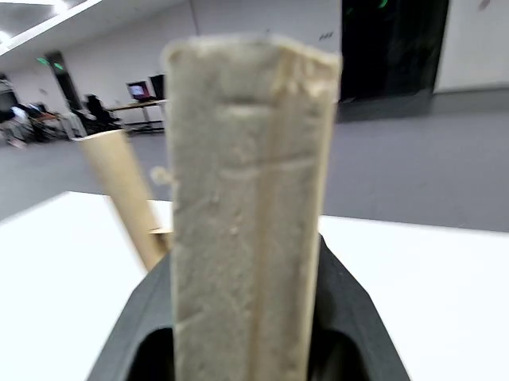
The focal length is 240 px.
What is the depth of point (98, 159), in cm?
17.7
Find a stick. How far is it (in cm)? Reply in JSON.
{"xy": [250, 109], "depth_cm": 4.7}
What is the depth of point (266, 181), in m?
0.050
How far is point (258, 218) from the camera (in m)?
0.051
